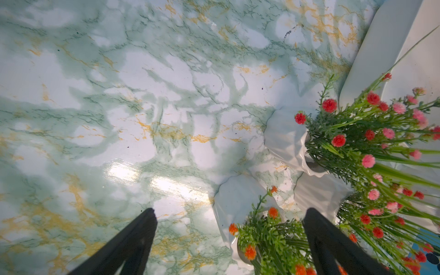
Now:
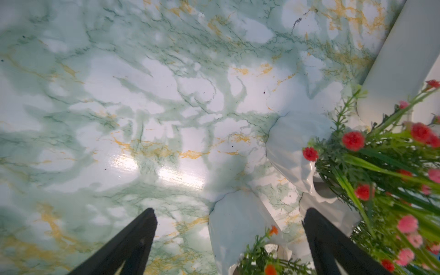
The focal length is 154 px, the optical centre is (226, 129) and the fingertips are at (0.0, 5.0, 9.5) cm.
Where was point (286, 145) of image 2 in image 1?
[281, 130]
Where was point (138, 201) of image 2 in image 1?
[153, 178]
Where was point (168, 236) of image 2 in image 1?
[176, 216]
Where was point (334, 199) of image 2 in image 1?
[323, 173]
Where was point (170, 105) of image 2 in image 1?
[186, 94]
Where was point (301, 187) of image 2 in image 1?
[294, 164]
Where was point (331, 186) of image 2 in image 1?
[319, 161]
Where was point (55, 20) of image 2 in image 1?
[102, 21]
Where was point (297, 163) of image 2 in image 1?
[291, 142]
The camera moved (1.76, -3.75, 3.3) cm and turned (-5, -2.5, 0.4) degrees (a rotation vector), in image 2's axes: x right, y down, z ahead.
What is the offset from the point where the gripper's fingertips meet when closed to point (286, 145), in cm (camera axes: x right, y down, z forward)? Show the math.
Same point in image 1: (281, 130)
Lens distortion: small
Corrected for the turn = (281, 130) rotated by (5, 2.5, -0.4) degrees = (289, 116)
Parallax in y = 116 − 145 = -29 px
Pixels from centre = 116 − 129 = -13 px
Depth = (focal length × move down − pixels from centre × move ahead) / parallax = (154 × (-3.75) − (-13) × 3.3) / (-29) = (-577.5 − (-42.9)) / (-29) = -534.6 / (-29) = 18.4 cm
Right of the camera = (x − centre x) × depth / focal length = (286 − 226) × 18.4 / 154 = 7.2 cm
Down from the camera = (y − centre y) × depth / focal length = (145 − 129) × 18.4 / 154 = 1.9 cm
Offset = (right, down, depth) − fingertips = (7.2, 1.9, 18.4) − (0.0, 5.0, 9.5) = (7.2, -3.1, 8.9) cm
Between the fingers? no
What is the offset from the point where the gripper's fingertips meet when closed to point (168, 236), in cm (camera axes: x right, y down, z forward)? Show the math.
Same point in image 1: (176, 216)
Lens distortion: small
Corrected for the turn = (176, 216) rotated by (5, 2.5, -0.4) degrees = (186, 198)
Parallax in y = 198 − 236 = -38 px
Pixels from centre = 198 − 129 = 69 px
Depth = (focal length × move down − pixels from centre × move ahead) / parallax = (154 × (-3.75) − 69 × 3.3) / (-38) = (-577.5 − 227.7) / (-38) = -805.2 / (-38) = 21.2 cm
Right of the camera ≈ -8.1 cm
Down from the camera ≈ 13.9 cm
Offset = (right, down, depth) − fingertips = (-8.1, 13.9, 21.2) − (0.0, 5.0, 9.5) = (-8.1, 8.9, 11.7) cm
Between the fingers? no
